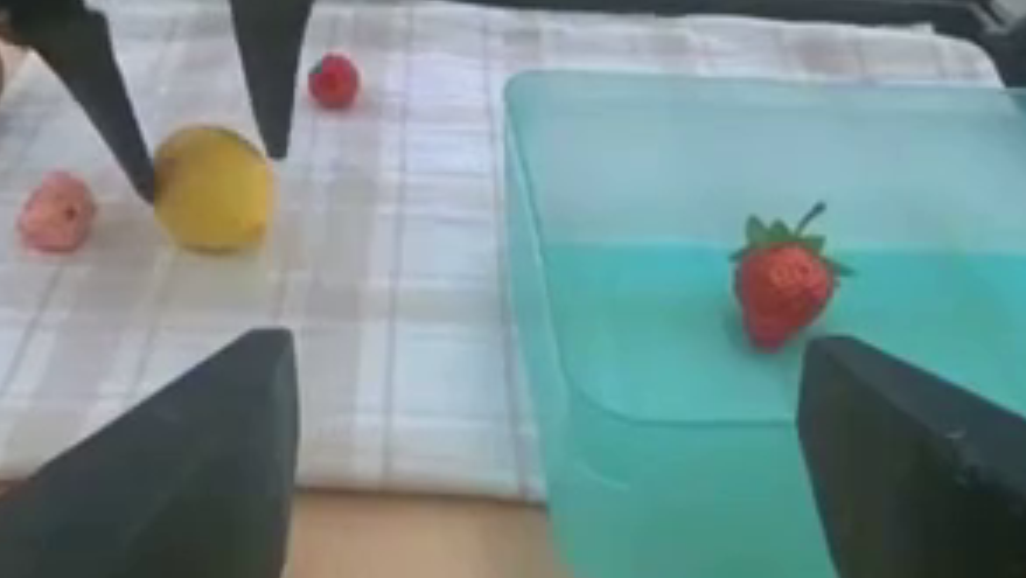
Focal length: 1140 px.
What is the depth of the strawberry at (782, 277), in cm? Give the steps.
Actual span ~ 3.2 cm
Edges: (737, 291), (831, 263)
Span in the image = sqrt((831 - 737)**2 + (291 - 263)**2) = 98 px
Distance = focal length * actual span / span in the image = 1140 * 3.2 / 98 = 37.2 cm
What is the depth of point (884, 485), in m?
0.089
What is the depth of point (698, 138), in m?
0.421
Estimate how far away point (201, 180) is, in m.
0.402
